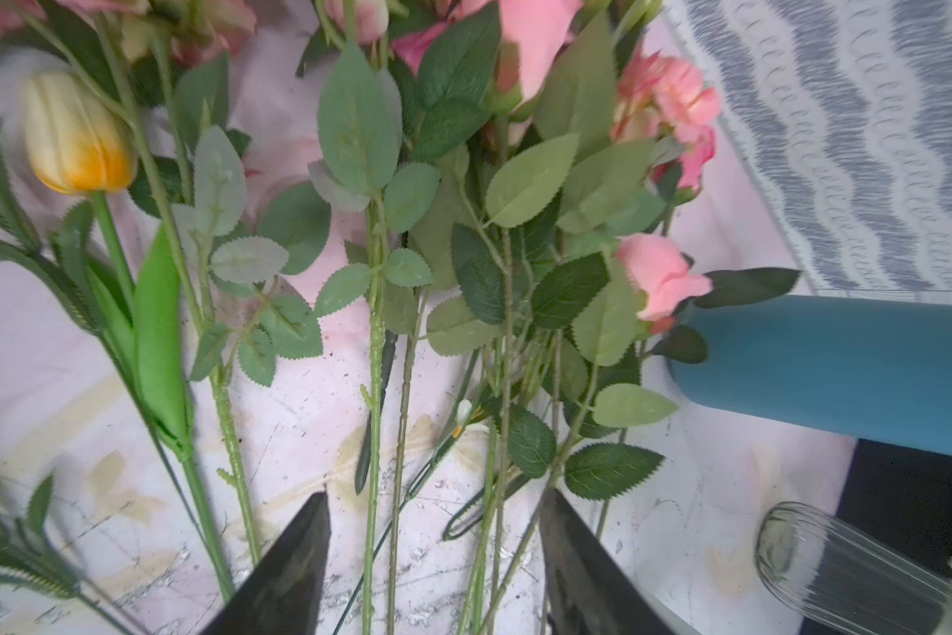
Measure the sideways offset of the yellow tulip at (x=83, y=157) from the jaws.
Something like 5.3 in to the left.
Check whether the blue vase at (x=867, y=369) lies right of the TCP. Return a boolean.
true
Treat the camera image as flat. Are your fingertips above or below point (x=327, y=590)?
The fingertips appear above point (x=327, y=590) in the camera image.
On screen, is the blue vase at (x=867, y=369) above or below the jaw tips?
The blue vase at (x=867, y=369) appears above the jaw tips in the photo.
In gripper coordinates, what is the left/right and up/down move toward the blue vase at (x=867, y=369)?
Shift 10.4 in to the right and 2.1 in down.
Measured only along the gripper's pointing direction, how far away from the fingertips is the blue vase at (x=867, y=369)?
Roughly 5.0 in ahead of the tips.
